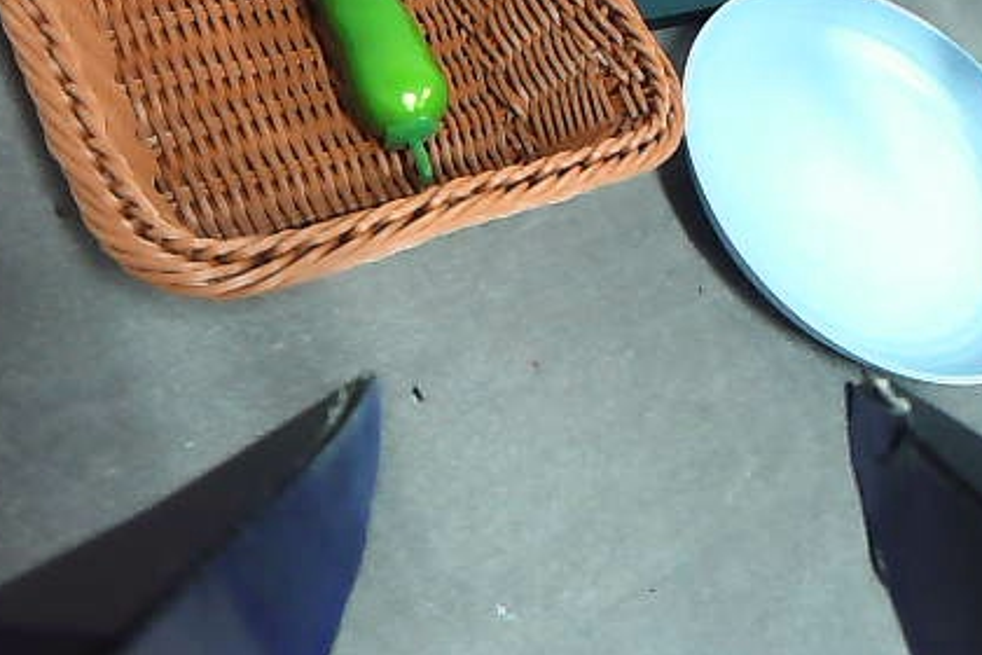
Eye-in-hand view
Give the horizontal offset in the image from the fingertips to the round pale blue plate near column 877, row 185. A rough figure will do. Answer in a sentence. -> The sideways correction needed to align the end effector with the round pale blue plate near column 877, row 185 is 12cm to the right.
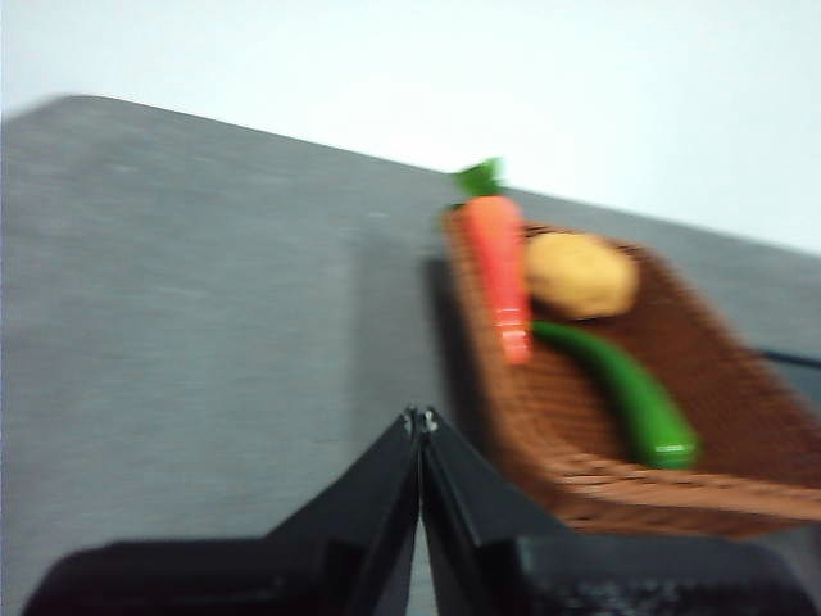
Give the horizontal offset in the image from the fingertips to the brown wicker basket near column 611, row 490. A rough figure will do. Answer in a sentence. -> The sideways correction needed to align the end effector with the brown wicker basket near column 611, row 490 is 7cm to the right.
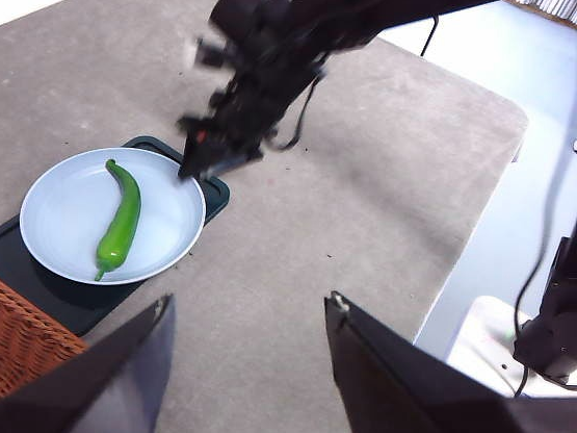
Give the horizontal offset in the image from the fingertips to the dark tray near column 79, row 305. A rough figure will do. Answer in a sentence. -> The sideways correction needed to align the end effector with the dark tray near column 79, row 305 is 18cm to the left.
